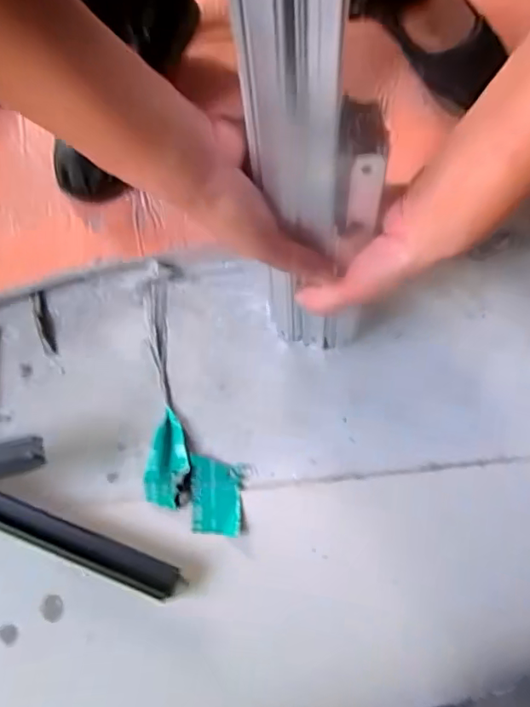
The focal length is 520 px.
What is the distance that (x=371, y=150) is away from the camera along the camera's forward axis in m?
0.290

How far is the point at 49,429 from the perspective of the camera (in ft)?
1.534

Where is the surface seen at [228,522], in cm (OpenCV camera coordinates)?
(-3.0, 14.1, 43.4)

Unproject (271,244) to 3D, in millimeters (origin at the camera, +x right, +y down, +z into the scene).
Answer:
(4, -68, 324)

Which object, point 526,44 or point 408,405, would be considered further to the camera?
point 408,405

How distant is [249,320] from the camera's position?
50.0 cm

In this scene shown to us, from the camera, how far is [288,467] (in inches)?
17.91

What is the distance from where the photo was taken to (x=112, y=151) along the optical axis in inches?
10.58

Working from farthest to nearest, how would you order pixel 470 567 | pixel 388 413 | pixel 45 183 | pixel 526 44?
pixel 45 183, pixel 388 413, pixel 470 567, pixel 526 44

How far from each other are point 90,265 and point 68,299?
0.041 meters

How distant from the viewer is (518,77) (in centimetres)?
25.9

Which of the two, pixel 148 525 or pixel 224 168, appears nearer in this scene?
pixel 224 168

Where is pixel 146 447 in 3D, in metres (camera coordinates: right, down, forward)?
(-0.105, 0.084, 0.463)

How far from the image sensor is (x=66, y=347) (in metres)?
0.494

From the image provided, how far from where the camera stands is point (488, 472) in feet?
1.461

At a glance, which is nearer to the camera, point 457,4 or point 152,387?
point 152,387

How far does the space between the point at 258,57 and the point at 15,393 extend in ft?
1.225

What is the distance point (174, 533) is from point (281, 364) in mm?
175

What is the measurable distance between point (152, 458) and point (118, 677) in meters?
0.166

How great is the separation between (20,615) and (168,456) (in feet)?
0.545

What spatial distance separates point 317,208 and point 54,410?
308 millimetres

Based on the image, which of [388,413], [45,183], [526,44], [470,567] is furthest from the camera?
[45,183]

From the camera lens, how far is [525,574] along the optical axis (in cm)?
40.5
